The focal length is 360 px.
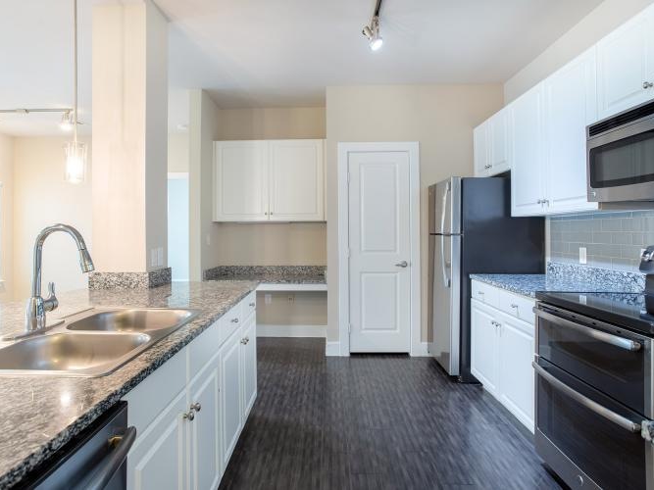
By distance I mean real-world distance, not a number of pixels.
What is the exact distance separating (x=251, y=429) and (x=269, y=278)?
2000 mm

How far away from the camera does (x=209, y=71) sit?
3336 mm

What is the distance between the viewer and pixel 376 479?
1859mm

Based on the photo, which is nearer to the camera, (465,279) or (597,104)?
(597,104)

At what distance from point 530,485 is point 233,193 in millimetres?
3546

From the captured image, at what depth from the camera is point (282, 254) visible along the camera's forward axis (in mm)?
4445

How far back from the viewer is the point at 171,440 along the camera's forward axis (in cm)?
114

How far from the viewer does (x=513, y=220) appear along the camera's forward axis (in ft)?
9.88

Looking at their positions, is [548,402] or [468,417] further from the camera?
[468,417]

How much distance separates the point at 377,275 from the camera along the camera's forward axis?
12.2 ft

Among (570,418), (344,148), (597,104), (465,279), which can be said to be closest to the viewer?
(570,418)

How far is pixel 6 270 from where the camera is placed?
514 centimetres

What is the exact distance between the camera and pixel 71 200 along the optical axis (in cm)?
534

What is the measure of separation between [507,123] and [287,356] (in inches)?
114

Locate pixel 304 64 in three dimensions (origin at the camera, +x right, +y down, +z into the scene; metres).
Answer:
(-0.21, -1.62, 3.25)

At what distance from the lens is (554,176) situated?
2.41 metres

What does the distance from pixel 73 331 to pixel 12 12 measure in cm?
246

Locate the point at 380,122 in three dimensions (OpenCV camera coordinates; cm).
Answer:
(54, -125, 374)

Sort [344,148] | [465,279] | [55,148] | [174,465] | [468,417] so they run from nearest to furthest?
1. [174,465]
2. [468,417]
3. [465,279]
4. [344,148]
5. [55,148]

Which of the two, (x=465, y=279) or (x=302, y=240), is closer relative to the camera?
(x=465, y=279)

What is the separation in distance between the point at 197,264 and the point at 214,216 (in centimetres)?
62

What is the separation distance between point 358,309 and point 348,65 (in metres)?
2.31

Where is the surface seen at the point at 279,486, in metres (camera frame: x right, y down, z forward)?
(-0.24, 1.19, 1.79)
